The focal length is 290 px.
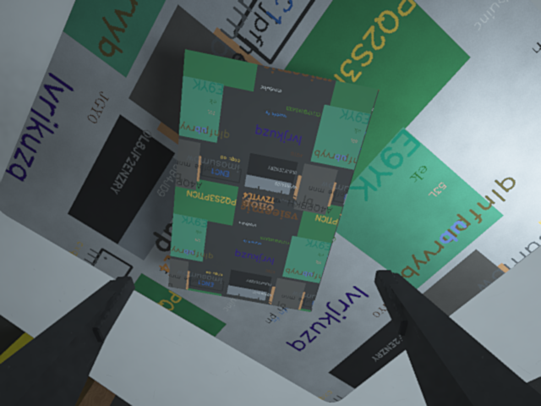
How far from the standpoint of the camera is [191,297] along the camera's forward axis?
0.960ft

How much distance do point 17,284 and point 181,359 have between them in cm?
18.7

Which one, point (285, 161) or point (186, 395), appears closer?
point (285, 161)

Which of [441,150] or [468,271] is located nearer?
[441,150]

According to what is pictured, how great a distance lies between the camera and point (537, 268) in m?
0.27

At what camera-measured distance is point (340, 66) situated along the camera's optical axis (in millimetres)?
211

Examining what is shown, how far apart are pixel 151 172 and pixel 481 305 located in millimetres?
338

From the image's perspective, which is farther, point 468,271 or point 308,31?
point 468,271

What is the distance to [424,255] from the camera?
0.27 meters

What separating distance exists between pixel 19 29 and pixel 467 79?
33.3 centimetres

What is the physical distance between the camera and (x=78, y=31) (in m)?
0.21

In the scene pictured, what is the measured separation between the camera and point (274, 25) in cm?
20.4

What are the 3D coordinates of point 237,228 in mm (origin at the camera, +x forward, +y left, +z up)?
(228, 26, -21)

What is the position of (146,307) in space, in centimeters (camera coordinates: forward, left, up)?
(30.0, 13.0, -10.9)

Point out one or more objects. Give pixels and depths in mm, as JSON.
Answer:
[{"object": "book", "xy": [261, 178], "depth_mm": 213}]

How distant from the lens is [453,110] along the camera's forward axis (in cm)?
21.9

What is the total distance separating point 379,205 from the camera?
24.9cm

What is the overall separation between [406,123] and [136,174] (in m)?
0.23
